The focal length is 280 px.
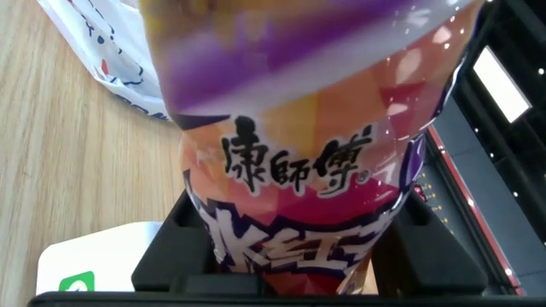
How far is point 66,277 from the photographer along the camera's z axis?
4.51 inches

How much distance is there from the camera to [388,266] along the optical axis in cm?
8.1

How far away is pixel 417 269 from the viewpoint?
68 millimetres

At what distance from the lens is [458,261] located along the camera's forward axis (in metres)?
0.070

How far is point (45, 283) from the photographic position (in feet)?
0.376

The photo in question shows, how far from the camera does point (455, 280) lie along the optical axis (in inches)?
2.54

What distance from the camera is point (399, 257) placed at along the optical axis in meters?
0.074

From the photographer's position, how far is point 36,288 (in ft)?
0.377
